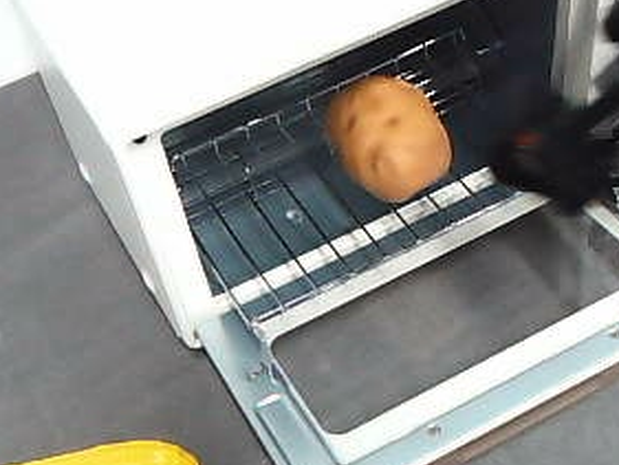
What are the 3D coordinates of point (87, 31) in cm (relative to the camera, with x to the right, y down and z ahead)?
(-11.9, -10.7, 55.3)

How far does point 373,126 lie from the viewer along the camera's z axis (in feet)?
1.929

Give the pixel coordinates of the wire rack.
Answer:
(318, 208)

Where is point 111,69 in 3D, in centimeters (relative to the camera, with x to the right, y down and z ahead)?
(-10.1, -8.3, 52.5)

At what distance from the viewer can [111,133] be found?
497 millimetres

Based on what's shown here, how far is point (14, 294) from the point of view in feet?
2.338

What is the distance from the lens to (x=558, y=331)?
1.924ft

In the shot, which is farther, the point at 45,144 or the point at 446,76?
the point at 45,144

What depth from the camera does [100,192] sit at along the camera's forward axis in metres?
0.694

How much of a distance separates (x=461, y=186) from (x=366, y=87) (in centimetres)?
10.6

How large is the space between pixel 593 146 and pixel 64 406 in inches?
14.23

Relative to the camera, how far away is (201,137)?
0.720 m

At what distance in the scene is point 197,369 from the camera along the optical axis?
64.7 centimetres

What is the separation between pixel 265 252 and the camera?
662 millimetres

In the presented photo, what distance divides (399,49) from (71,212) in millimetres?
272

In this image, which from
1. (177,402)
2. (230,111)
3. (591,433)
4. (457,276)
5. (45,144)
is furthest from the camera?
(45,144)

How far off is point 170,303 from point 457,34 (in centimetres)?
31.1
